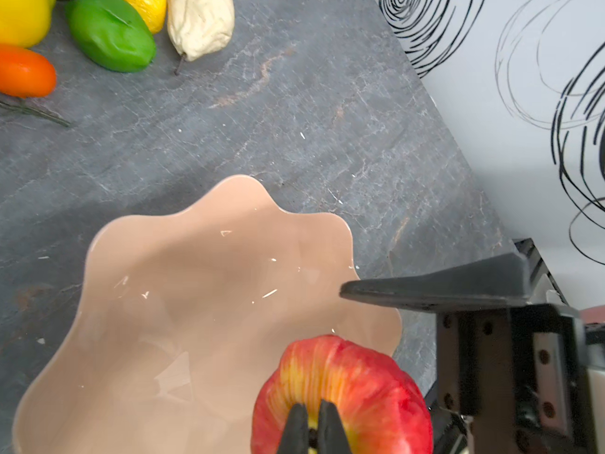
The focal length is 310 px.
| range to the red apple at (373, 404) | 0.094m |
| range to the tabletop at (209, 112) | 0.336m |
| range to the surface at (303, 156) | 0.381m |
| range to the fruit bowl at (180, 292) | 0.242m |
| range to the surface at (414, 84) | 0.576m |
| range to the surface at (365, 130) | 0.458m |
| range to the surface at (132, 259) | 0.203m |
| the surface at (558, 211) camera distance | 0.555m |
